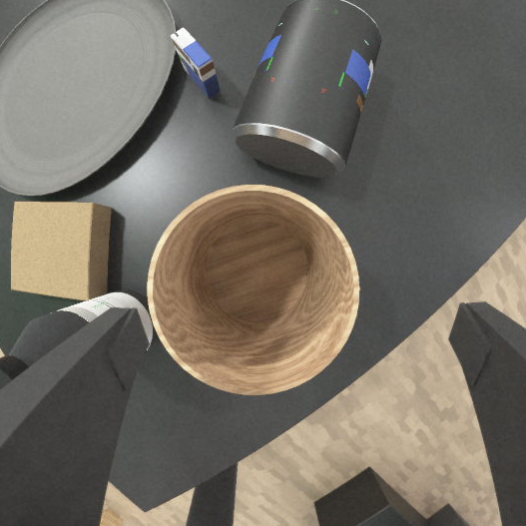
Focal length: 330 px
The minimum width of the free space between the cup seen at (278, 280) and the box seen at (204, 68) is 9.7 centimeters.
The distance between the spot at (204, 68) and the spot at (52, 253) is 16.4 centimeters.
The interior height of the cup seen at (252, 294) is 11.2 centimeters.
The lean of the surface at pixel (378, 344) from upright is 90°.
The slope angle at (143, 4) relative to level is 21°.
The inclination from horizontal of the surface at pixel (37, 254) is 0°.
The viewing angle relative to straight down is 3°.
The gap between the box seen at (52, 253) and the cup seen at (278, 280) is 7.7 centimeters.
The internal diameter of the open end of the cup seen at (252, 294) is 7.4 centimeters.
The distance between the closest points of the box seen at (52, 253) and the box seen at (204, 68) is 11.1 centimeters.
